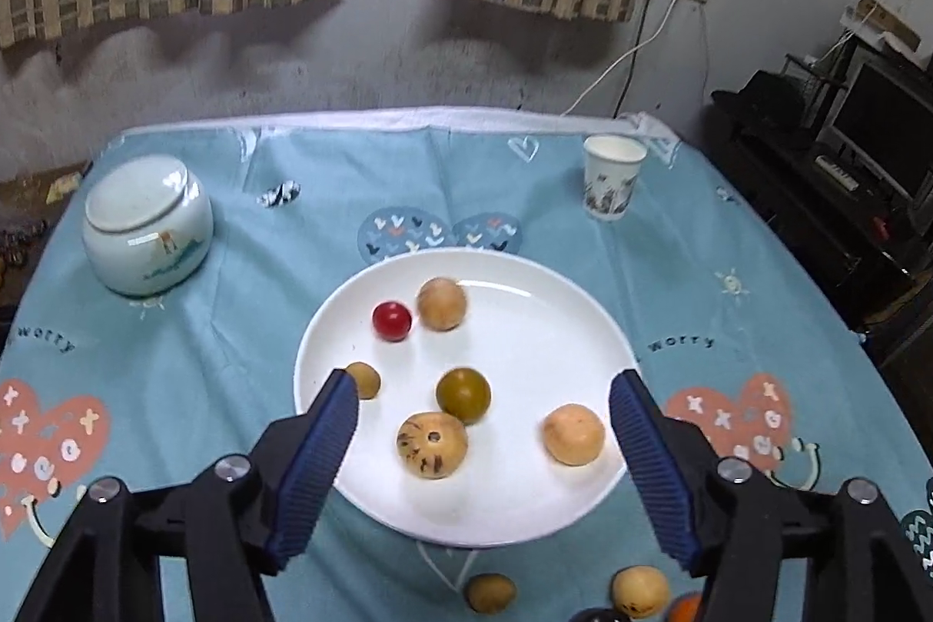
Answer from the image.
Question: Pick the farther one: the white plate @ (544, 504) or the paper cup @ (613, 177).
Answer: the paper cup

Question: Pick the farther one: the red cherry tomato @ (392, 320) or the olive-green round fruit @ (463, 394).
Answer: the red cherry tomato

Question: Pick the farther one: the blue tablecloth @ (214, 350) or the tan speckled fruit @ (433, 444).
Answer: the blue tablecloth

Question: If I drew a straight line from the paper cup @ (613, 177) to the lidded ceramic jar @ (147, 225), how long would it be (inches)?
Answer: about 18.2 in

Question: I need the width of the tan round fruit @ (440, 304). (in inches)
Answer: about 1.6 in

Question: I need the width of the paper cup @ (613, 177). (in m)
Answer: about 0.059 m

